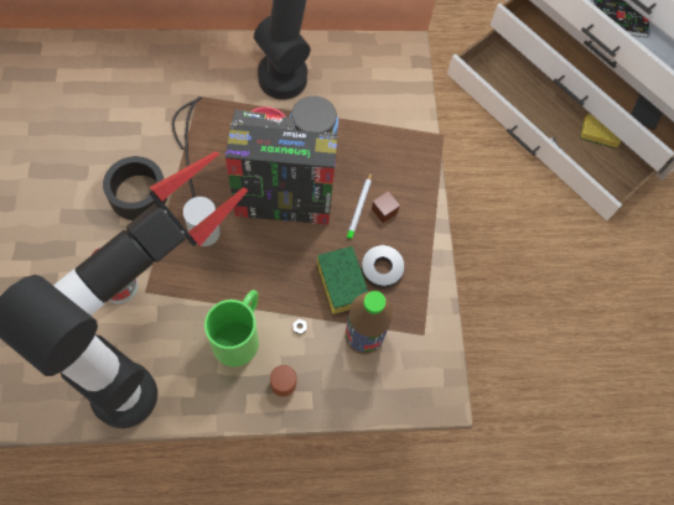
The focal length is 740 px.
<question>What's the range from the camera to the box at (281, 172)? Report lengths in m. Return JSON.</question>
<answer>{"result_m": 1.1}</answer>
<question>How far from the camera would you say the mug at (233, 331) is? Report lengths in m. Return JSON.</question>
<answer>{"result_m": 1.2}</answer>
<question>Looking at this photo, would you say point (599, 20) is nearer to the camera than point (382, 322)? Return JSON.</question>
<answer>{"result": false}</answer>
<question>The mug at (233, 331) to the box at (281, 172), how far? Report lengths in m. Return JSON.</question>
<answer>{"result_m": 0.3}</answer>
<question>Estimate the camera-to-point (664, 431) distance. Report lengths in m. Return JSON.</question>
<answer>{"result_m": 1.9}</answer>
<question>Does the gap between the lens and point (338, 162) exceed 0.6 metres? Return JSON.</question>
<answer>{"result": true}</answer>
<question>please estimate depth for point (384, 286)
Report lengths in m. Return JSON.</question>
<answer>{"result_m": 1.2}</answer>
